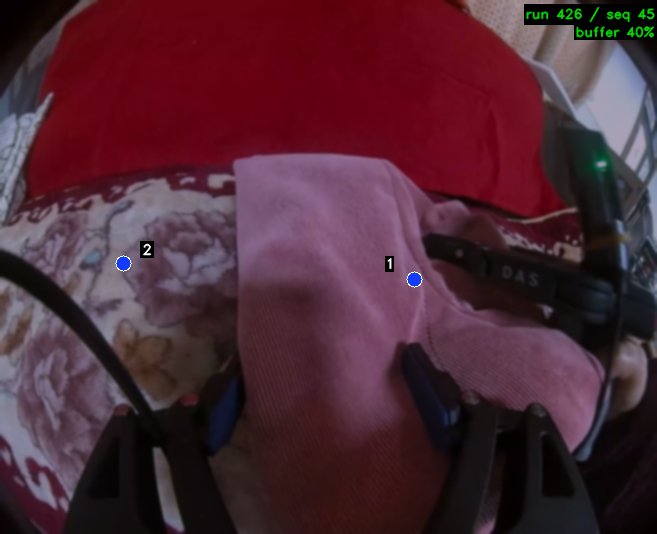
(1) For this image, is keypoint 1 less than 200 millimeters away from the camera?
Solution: yes
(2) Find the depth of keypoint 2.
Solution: about 157 millimeters
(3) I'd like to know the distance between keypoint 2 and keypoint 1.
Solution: about 219 millimeters
